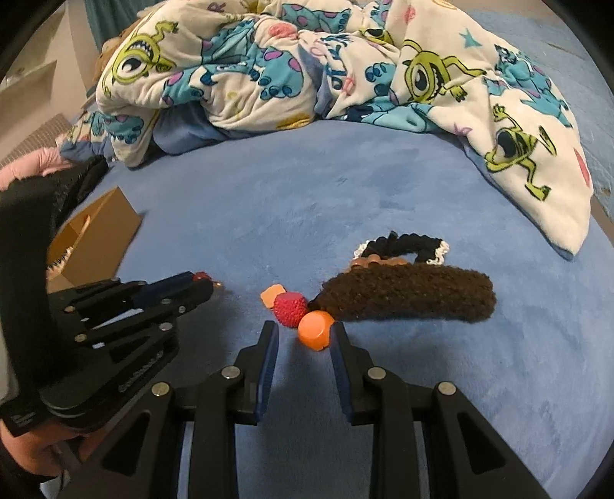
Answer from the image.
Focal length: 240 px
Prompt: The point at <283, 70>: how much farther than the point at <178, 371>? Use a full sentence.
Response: The distance from the camera to the point at <283, 70> exceeds that to the point at <178, 371> by 7.7in.

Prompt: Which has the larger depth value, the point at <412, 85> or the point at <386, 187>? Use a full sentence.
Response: Of the point at <412, 85> and the point at <386, 187>, the more remote from the camera is the point at <412, 85>.

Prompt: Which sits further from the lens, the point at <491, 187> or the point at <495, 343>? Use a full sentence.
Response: Of the point at <495, 343> and the point at <491, 187>, the camera is farther from the point at <491, 187>.

